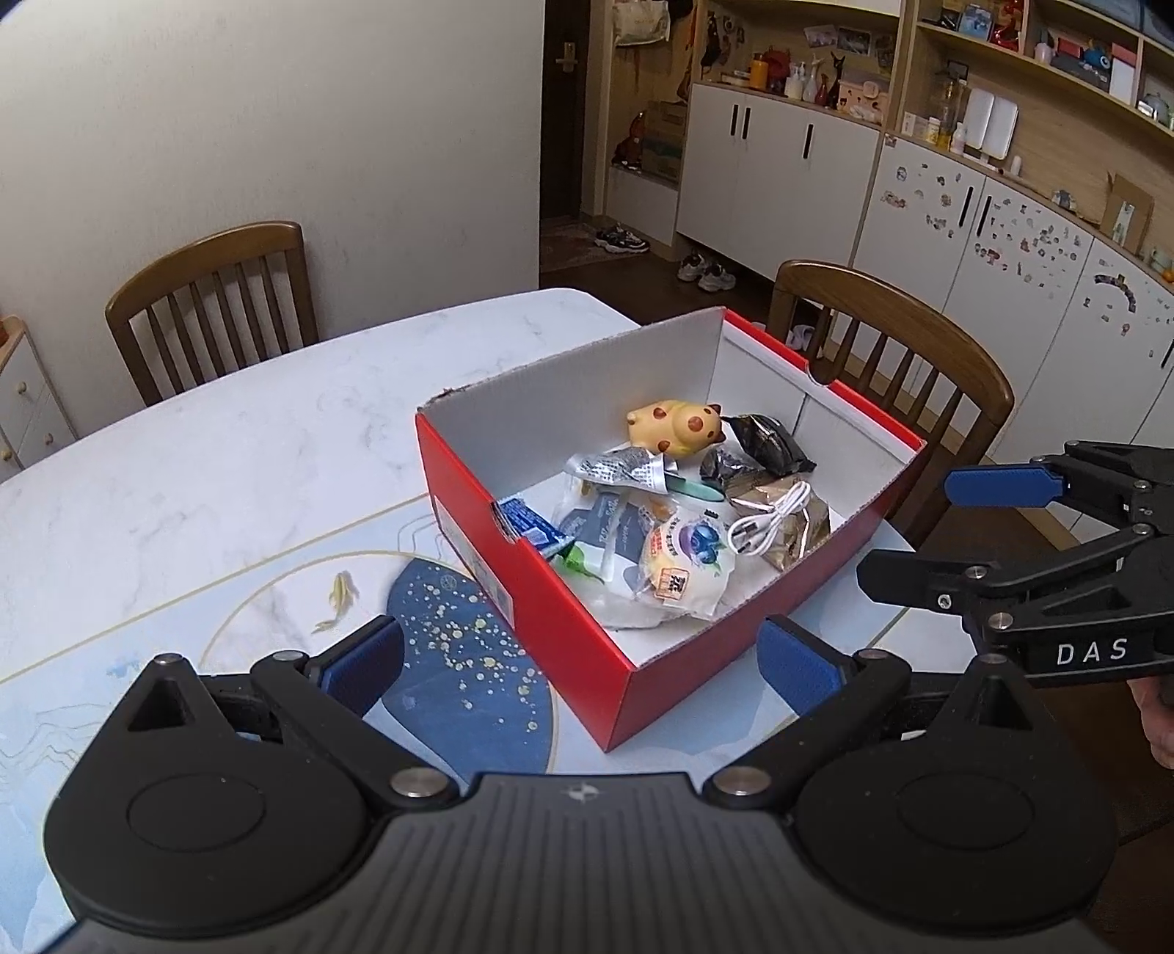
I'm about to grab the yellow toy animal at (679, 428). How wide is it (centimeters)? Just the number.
4.6
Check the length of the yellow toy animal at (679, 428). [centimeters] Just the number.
7.3
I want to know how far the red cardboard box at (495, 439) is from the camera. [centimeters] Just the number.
37.5
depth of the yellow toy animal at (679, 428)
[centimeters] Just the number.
41.5
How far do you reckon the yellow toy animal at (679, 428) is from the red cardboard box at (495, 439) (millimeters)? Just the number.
140
